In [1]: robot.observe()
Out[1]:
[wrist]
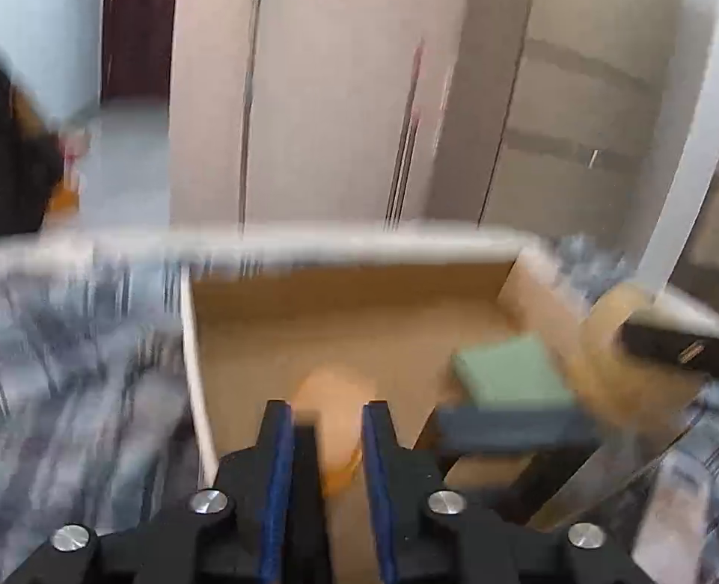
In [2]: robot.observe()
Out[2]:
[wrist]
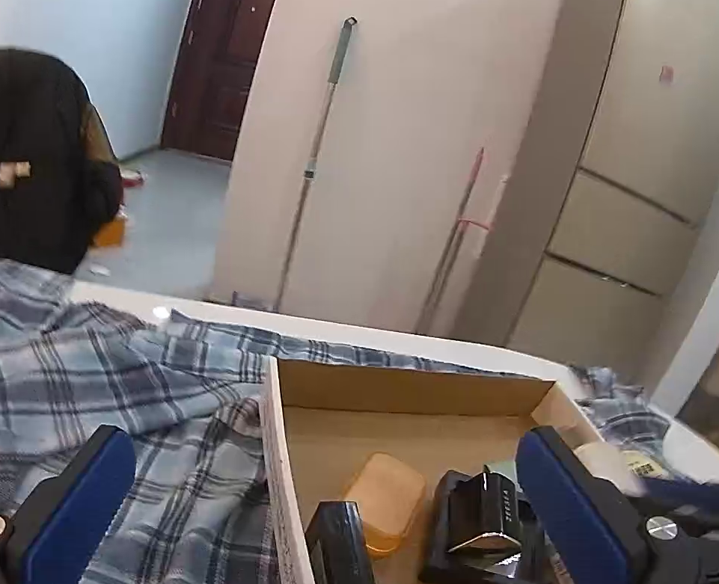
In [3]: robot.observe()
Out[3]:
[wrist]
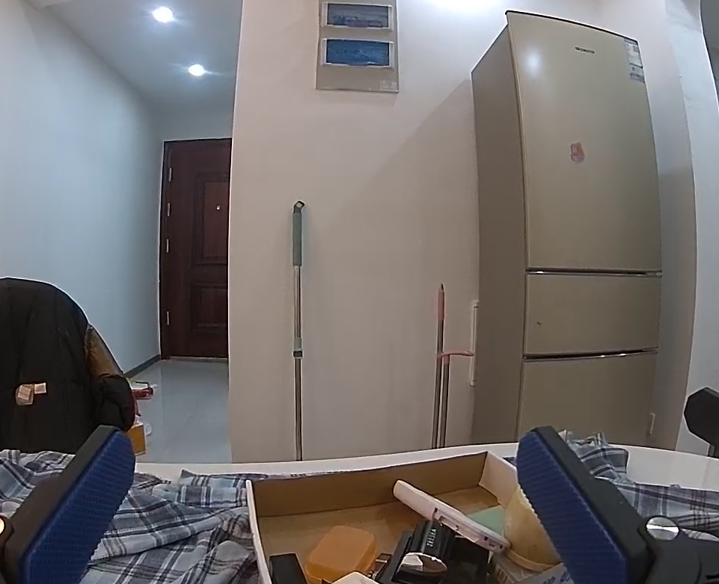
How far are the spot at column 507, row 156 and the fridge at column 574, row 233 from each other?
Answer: 0.33 m
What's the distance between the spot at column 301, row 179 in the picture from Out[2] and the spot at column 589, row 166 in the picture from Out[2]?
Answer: 0.93 m
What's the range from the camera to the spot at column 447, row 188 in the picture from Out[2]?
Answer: 1.56 m
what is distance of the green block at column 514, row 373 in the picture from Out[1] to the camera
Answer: 0.26 m
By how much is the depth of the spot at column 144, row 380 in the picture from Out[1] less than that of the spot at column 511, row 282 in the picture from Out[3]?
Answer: 1.17 m
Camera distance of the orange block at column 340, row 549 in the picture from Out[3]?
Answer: 0.30 m
